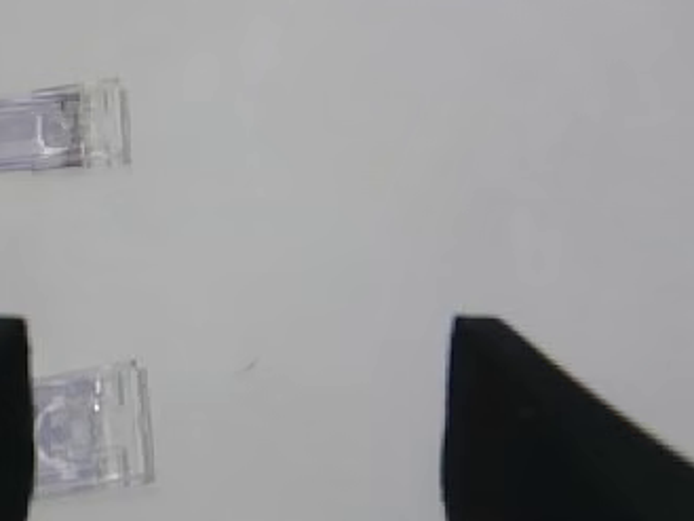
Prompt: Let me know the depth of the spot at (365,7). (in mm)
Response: The depth is 422 mm.

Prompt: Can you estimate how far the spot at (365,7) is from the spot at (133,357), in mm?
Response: Roughly 184 mm.

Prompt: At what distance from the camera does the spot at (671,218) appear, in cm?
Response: Roughly 38.3 cm.

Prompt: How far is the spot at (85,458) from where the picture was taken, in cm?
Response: Roughly 30.3 cm from the viewpoint.

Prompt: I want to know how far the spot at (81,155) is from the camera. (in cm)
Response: About 36.1 cm from the camera.

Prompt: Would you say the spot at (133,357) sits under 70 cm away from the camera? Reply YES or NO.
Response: YES

